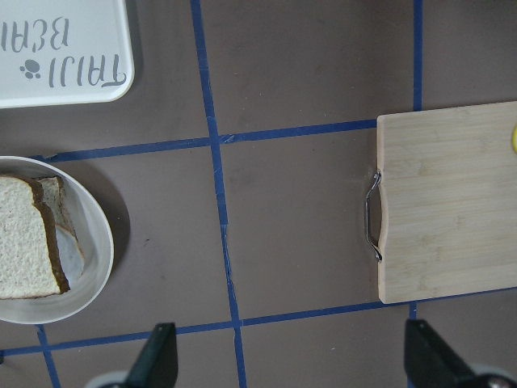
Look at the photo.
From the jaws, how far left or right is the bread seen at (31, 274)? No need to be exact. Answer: 26 cm left
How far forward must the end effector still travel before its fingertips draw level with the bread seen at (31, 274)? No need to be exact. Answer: 24 cm
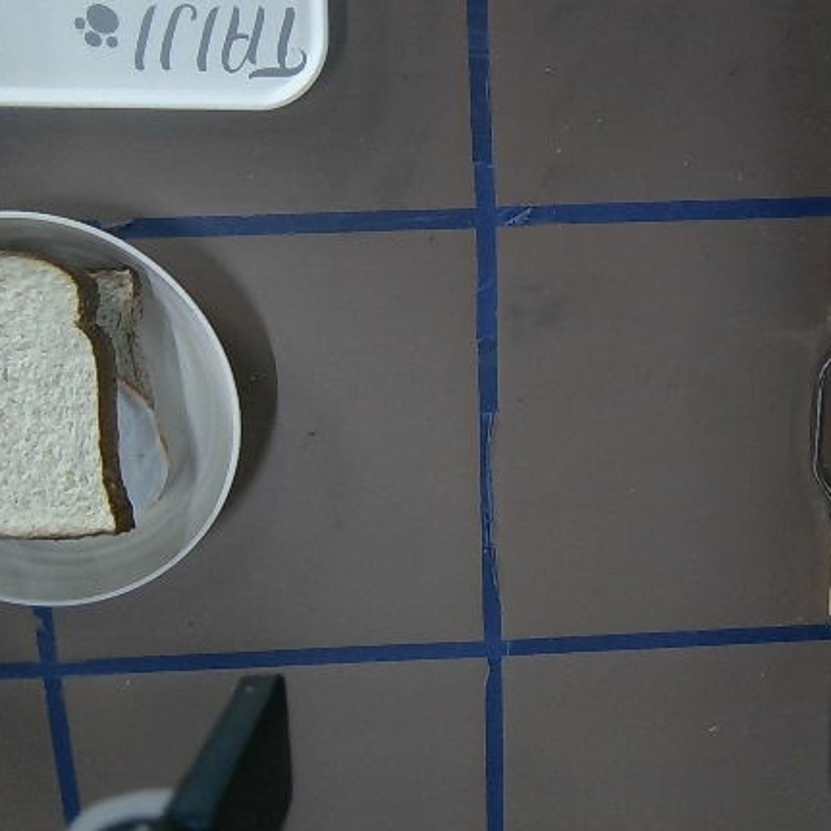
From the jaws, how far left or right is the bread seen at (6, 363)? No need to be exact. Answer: 24 cm left
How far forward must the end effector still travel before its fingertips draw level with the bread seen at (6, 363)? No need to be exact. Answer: 27 cm
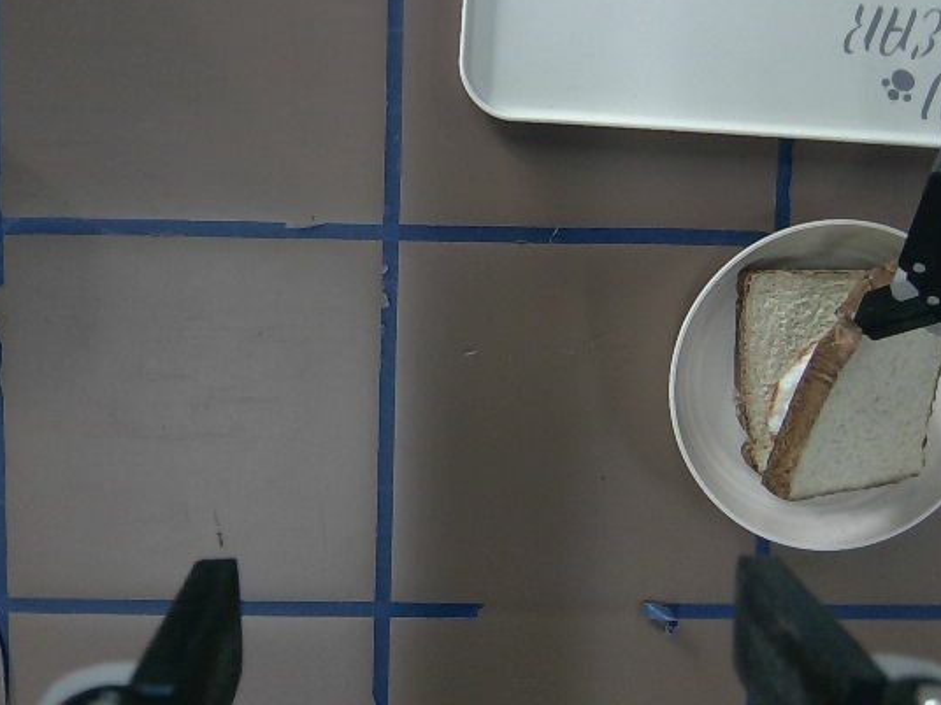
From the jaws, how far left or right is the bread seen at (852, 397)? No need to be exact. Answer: 23 cm right
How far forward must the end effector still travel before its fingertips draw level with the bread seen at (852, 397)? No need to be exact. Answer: 30 cm
